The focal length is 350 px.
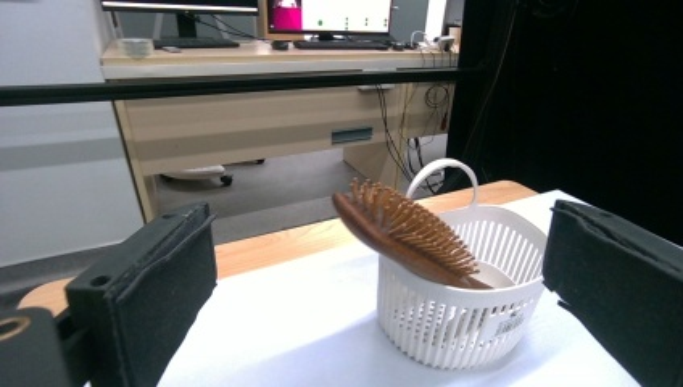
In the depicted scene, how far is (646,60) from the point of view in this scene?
3.623ft

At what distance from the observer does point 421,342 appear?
0.299 m

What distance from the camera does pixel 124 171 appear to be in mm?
1238

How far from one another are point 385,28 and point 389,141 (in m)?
0.580

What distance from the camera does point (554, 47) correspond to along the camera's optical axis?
1.348 meters

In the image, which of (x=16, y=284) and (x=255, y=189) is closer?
(x=16, y=284)

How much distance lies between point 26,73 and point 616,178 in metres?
1.955

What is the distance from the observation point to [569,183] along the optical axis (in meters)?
1.426

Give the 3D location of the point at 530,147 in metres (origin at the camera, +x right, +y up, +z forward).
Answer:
(0.839, 0.205, 1.549)

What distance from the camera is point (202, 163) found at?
1.383 metres

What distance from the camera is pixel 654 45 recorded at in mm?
1076

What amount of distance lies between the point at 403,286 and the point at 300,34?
160.1cm

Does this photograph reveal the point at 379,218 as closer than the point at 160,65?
Yes

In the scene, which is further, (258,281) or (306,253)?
(306,253)

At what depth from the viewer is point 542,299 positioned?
39.2cm

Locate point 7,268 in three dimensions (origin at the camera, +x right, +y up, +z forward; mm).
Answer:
(-1168, -261, 1212)

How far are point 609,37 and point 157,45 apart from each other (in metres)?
1.601

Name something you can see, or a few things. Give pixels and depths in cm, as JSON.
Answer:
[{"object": "brush", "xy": [403, 231], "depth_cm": 23.6}]
